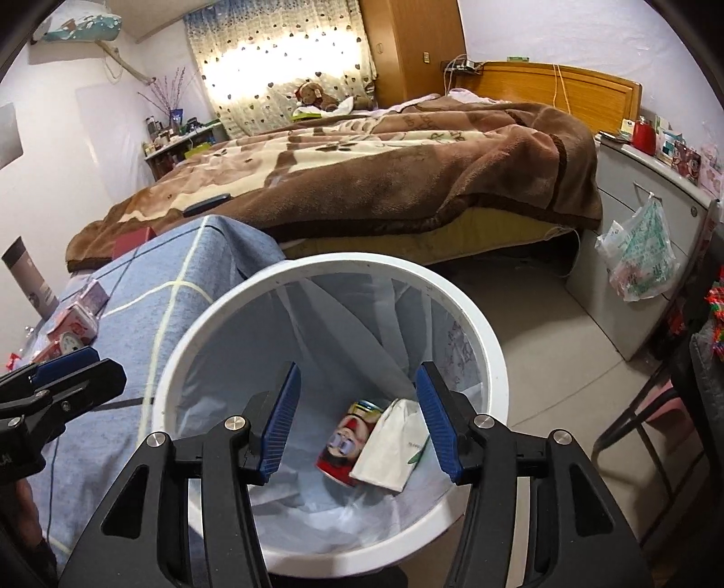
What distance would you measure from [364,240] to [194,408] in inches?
18.93

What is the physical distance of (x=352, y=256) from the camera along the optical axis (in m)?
0.240

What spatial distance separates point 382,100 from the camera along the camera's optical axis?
1.965 meters

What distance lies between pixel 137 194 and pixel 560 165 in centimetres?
137.6

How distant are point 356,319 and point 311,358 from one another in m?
0.061

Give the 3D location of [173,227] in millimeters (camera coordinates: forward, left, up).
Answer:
(571, 450, 182)

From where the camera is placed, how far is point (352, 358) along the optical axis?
0.949ft

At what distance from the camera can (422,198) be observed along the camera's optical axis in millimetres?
555

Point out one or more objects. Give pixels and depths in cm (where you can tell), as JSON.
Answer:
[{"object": "red milk can", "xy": [348, 441], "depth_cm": 23.4}, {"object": "white bin", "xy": [475, 316], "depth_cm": 16.9}, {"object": "grey cabinet", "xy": [652, 235]}, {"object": "crumpled white paper wad", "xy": [391, 445], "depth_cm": 21.0}, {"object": "hanging plastic bag", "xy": [638, 258]}]

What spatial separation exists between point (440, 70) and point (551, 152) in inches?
59.93

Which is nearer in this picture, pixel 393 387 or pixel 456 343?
pixel 456 343

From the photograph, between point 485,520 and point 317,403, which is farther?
point 317,403

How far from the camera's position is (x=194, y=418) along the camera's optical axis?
0.576ft

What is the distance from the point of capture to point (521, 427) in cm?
53.4

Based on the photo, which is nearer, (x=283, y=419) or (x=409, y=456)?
(x=283, y=419)

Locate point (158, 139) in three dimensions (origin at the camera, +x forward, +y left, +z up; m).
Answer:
(1.658, 1.693, 1.386)

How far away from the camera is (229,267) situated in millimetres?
382

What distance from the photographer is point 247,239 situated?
1.496 ft
